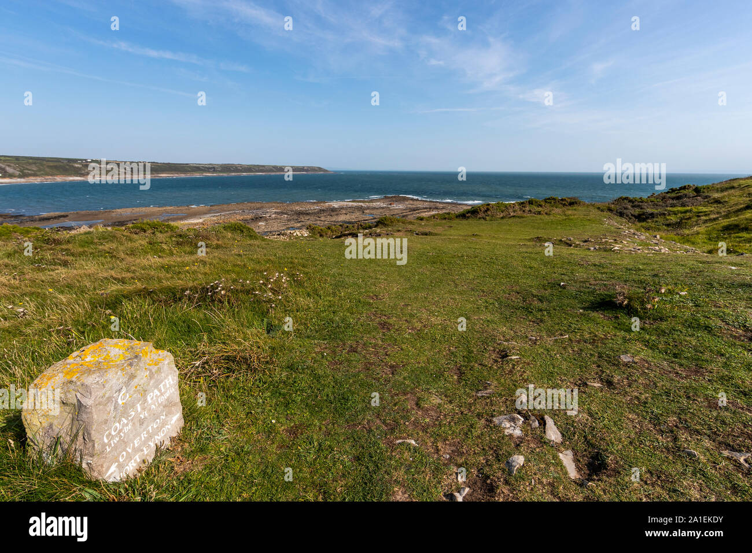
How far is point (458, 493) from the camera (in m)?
3.988
